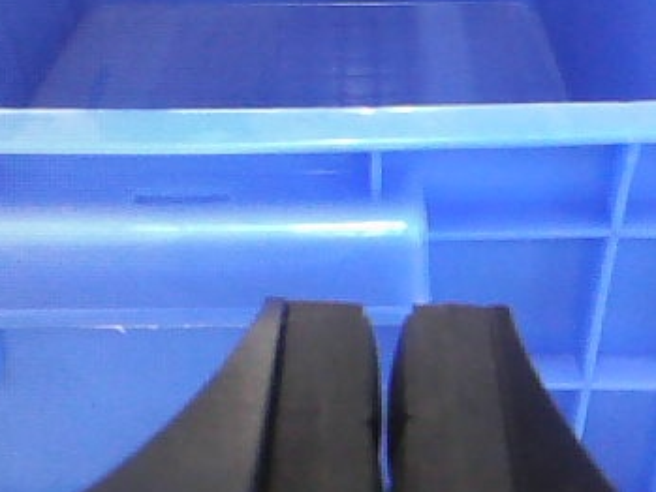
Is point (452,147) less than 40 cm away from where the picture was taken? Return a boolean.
true
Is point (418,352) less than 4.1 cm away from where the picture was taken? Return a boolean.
false
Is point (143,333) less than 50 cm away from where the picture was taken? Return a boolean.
true
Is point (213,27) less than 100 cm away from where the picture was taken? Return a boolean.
true
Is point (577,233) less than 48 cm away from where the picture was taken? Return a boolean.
true
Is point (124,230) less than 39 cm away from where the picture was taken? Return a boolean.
true
